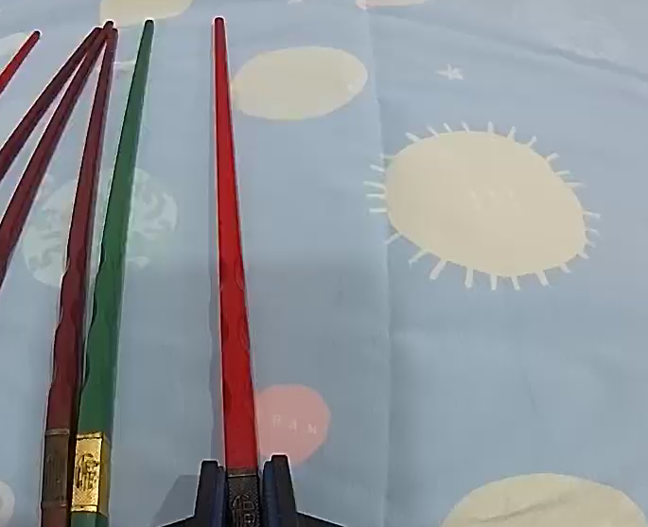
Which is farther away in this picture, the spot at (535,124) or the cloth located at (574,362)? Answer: the spot at (535,124)
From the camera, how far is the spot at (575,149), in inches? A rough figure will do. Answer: 7 inches
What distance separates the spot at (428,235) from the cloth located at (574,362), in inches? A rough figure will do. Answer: 2 inches
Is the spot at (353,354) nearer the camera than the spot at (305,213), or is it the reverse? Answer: the spot at (353,354)
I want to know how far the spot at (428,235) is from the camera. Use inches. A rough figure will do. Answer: 6 inches
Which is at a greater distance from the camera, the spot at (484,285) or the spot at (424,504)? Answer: the spot at (484,285)
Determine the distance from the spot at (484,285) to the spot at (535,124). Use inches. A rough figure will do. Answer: 3 inches
